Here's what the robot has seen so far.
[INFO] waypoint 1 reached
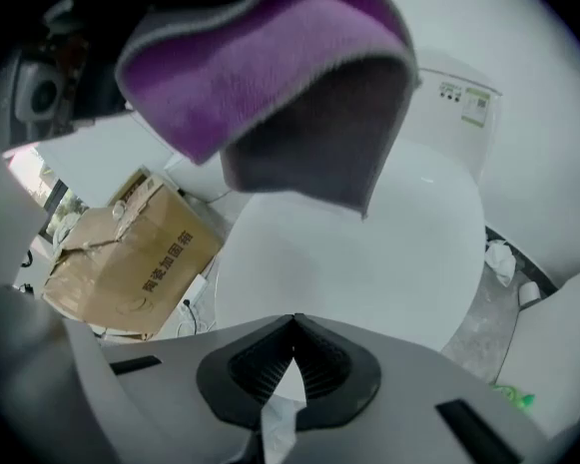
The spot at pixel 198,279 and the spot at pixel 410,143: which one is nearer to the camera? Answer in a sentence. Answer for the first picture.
That's the spot at pixel 410,143.
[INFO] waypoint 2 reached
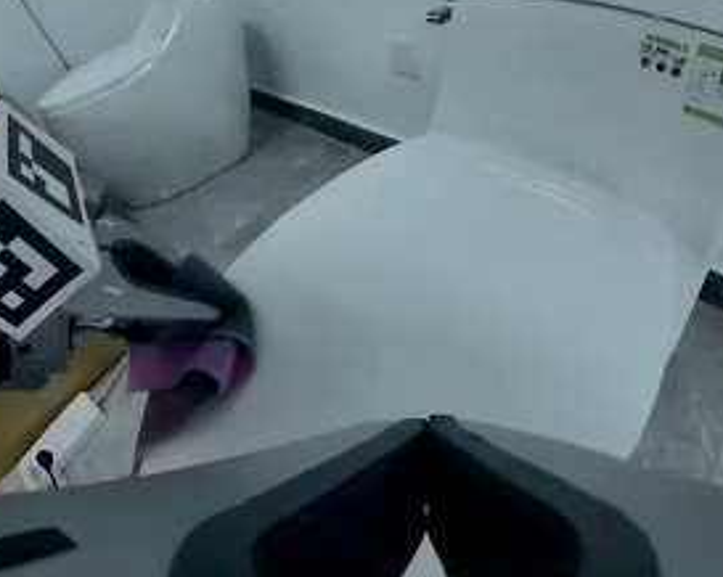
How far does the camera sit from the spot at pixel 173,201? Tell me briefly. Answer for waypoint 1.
Roughly 544 millimeters from the viewpoint.
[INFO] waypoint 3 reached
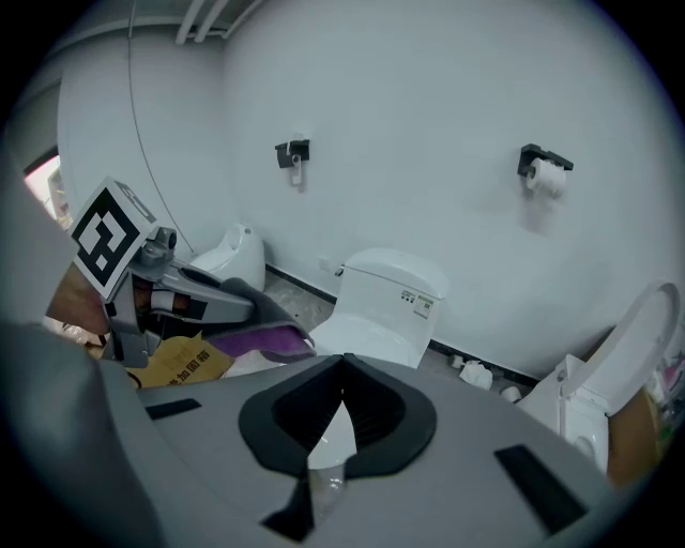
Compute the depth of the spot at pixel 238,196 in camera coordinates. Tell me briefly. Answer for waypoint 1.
Looks like 1108 millimeters.
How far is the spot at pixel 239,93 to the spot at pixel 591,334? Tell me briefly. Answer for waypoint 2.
Just about 1262 millimeters.
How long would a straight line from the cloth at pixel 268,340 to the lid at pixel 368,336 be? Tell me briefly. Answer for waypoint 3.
roughly 429 millimeters
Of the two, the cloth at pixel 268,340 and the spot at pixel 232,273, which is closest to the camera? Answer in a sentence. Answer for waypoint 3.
I'd say the cloth at pixel 268,340.
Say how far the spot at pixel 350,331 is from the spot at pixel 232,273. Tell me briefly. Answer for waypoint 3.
Somewhere around 990 millimeters.
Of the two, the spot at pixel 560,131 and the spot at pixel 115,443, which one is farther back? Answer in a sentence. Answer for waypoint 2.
The spot at pixel 115,443 sits farther back.
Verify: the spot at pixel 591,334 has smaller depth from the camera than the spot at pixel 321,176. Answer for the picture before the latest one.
yes
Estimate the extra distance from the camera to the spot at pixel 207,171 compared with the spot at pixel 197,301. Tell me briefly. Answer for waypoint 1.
Roughly 293 millimeters farther from the camera.
